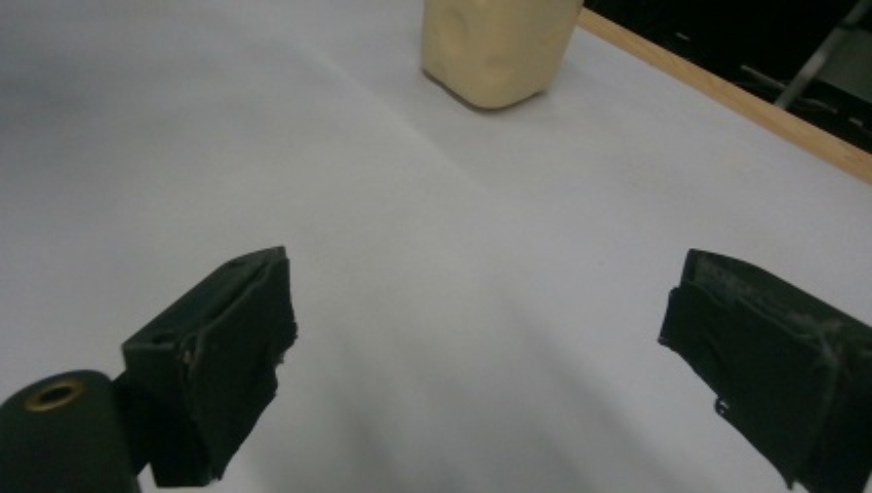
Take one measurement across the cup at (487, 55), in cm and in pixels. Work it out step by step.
Actual size ≈ 9.9 cm
Opposite edges: (422, 55), (564, 55)
Size in pixels = 564 − 422 = 142 px
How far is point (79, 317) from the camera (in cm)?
18.1
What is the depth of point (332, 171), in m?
0.255
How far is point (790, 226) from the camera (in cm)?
27.6
